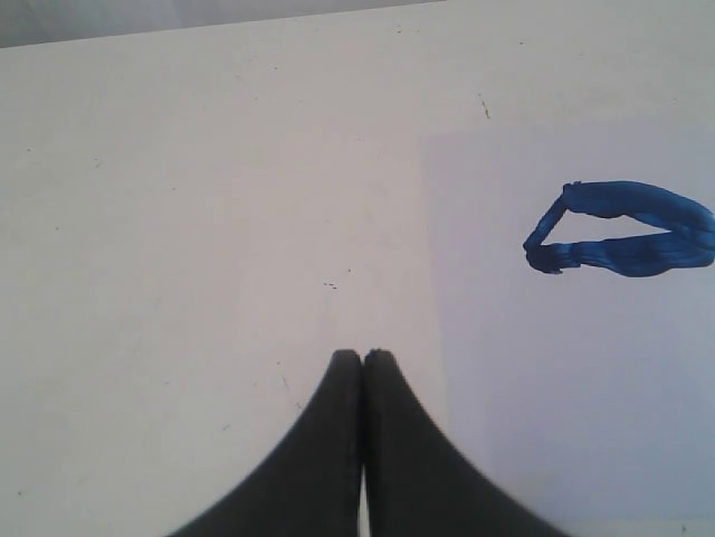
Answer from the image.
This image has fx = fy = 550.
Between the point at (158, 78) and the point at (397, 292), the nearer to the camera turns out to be the point at (397, 292).
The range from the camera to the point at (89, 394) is 291 millimetres.
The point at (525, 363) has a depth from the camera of 279 millimetres.
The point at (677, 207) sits 357 millimetres from the camera.
